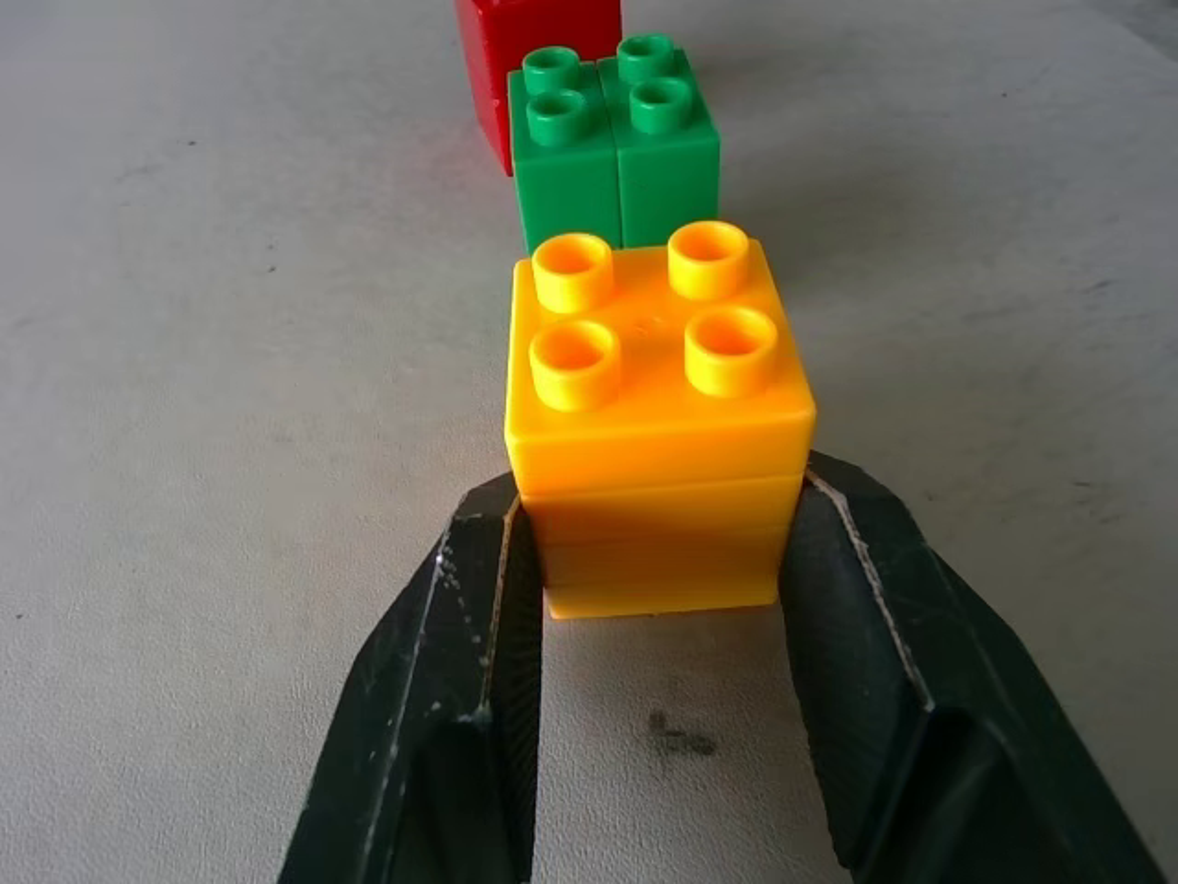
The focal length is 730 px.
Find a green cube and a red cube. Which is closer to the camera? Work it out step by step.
Green cube: pixel (659, 120), depth ≈ 10.4 cm
Red cube: pixel (501, 32), depth ≈ 14.4 cm
Compare the depths: 10.4 < 14.4
Answer: green cube
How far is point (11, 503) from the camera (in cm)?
11.7
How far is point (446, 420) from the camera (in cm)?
11.9
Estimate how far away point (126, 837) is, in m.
0.084
